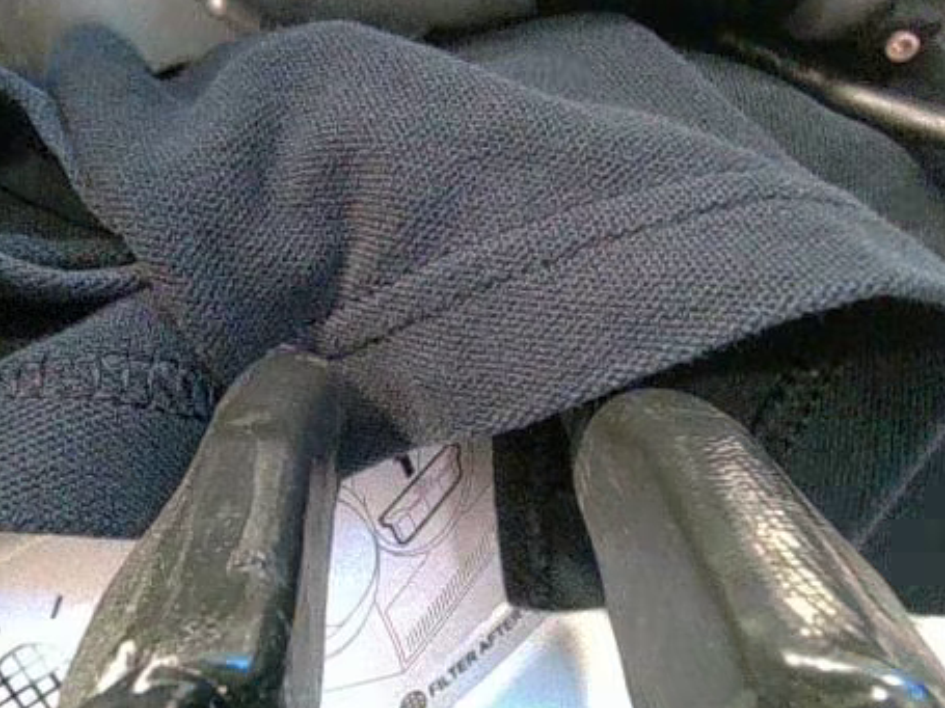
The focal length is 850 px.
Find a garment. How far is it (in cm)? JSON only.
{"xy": [524, 223], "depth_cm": 9.4}
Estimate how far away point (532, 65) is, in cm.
12.2
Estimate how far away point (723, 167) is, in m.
0.09
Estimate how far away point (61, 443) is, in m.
0.10
